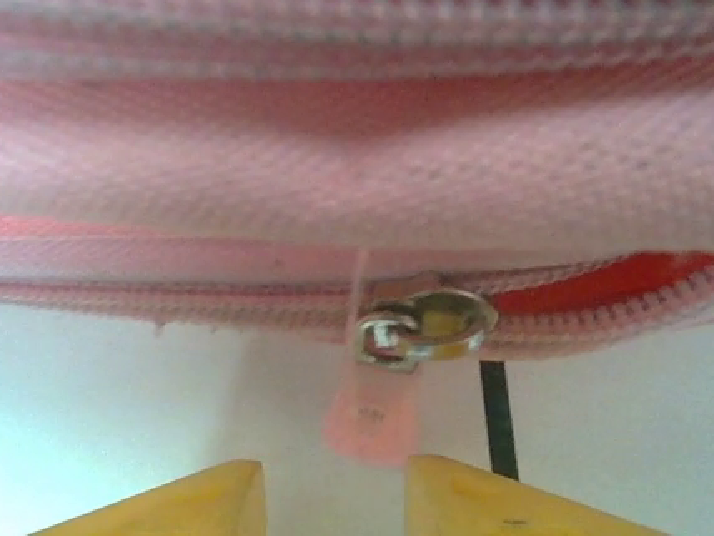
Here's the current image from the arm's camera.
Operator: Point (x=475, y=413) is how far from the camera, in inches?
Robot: Close to 4.1 inches.
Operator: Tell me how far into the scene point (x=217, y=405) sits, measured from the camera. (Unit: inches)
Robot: I'd say 4.2 inches.
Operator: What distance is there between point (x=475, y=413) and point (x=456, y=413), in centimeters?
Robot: Around 0.3 centimeters, point to point.
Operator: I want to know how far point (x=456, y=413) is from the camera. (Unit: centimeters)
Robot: 10.4 centimeters or so.
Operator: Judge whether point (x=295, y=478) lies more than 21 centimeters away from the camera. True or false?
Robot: false
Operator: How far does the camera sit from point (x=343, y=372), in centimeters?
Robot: Close to 10.6 centimeters.
